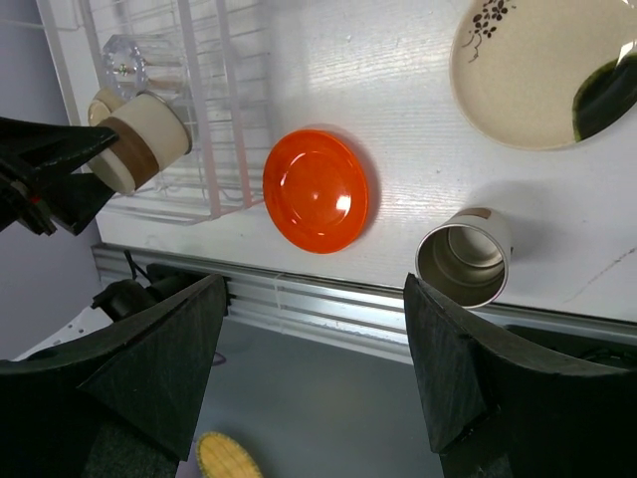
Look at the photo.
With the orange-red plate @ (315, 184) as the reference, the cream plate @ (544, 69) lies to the right in the picture.
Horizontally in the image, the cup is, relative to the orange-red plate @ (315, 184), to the right.
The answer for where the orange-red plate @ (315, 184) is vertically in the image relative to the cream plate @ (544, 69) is down.
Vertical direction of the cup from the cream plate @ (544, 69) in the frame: down
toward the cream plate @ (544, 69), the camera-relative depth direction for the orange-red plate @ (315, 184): closer
